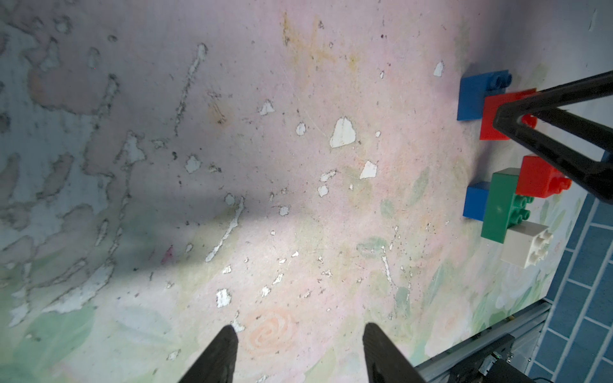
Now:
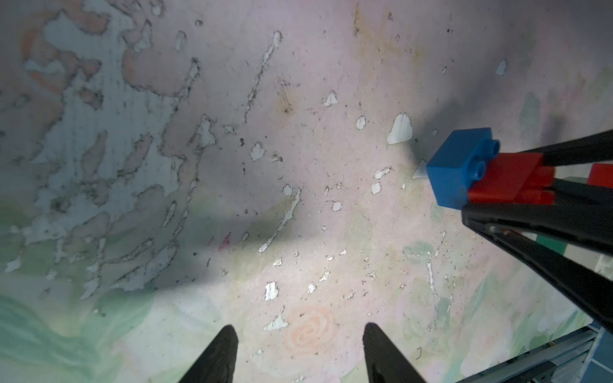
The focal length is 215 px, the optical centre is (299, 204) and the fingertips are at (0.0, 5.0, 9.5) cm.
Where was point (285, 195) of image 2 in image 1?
[228, 204]
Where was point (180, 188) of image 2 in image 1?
[110, 206]
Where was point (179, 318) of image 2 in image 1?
[125, 333]
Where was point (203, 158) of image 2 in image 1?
[133, 174]
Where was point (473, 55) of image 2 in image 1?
[409, 58]
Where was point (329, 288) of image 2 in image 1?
[284, 289]
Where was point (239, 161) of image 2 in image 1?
[174, 174]
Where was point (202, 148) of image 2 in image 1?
[131, 164]
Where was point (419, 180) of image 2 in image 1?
[366, 180]
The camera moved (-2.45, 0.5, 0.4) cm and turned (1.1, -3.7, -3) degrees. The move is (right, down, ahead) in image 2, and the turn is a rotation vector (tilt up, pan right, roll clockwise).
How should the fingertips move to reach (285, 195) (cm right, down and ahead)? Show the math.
In image 1: (228, 204)
Lens distortion: small
Corrected for the turn = (228, 204) rotated by (-1.1, 3.7, 3) degrees = (243, 205)
Shift in x = 243 − 285 = -42 px
Pixels from centre = 243 − 299 = -56 px
Depth = (focal length × move right − pixels from centre × move ahead) / shift = (215 × (-2.45) − (-56) × 0.4) / (-42) = (-526.75 − (-22.4)) / (-42) = -504.35 / (-42) = 12.0 cm
Right of the camera = (x − centre x) × depth / focal length = (285 − 299) × 12.0 / 215 = -0.8 cm
Down from the camera = (y − centre y) × depth / focal length = (195 − 204) × 12.0 / 215 = -0.5 cm
Offset = (right, down, depth) − fingertips = (-0.8, -0.5, 12.0) − (0.0, 5.0, 9.5) = (-0.8, -5.5, 2.5) cm
Is that point where the fingertips would close? no
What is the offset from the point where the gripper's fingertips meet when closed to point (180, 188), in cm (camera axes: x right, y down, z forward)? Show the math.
In image 1: (110, 206)
Lens distortion: small
Corrected for the turn = (110, 206) rotated by (-1.1, 3.7, 3) degrees = (133, 201)
Shift in x = 133 − 180 = -47 px
Pixels from centre = 133 − 299 = -166 px
Depth = (focal length × move right − pixels from centre × move ahead) / shift = (215 × (-2.45) − (-166) × 0.4) / (-47) = (-526.75 − (-66.4)) / (-47) = -460.35 / (-47) = 9.8 cm
Right of the camera = (x − centre x) × depth / focal length = (180 − 299) × 9.8 / 215 = -5.4 cm
Down from the camera = (y − centre y) × depth / focal length = (188 − 204) × 9.8 / 215 = -0.7 cm
Offset = (right, down, depth) − fingertips = (-5.4, -0.7, 9.8) − (0.0, 5.0, 9.5) = (-5.4, -5.7, 0.3) cm
Is that point where the fingertips would close? no
